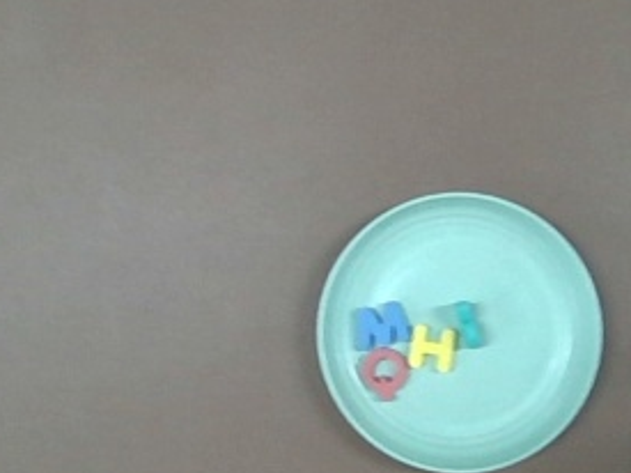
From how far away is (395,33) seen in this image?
673 mm

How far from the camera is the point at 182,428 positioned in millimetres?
666

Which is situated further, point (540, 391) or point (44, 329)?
point (44, 329)

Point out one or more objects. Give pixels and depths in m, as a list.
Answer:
- mint plate (533,391): 0.637 m

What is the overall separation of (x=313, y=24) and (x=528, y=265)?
243 millimetres

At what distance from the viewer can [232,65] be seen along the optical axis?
26.83 inches

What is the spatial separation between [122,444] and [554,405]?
1.049ft

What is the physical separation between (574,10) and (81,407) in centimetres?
47.6

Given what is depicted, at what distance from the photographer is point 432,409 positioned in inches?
25.37

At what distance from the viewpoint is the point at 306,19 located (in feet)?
2.229

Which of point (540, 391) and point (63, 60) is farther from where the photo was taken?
point (63, 60)

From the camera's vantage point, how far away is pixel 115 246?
679 mm

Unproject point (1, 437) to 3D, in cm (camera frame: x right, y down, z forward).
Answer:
(-23.8, 15.3, 67.7)

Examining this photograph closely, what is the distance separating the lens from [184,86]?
2.242 ft

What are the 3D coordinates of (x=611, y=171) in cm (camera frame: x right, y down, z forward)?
(21.9, -4.8, 65.3)

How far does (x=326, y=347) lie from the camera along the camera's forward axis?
2.102 ft

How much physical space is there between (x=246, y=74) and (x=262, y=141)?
5.2 cm
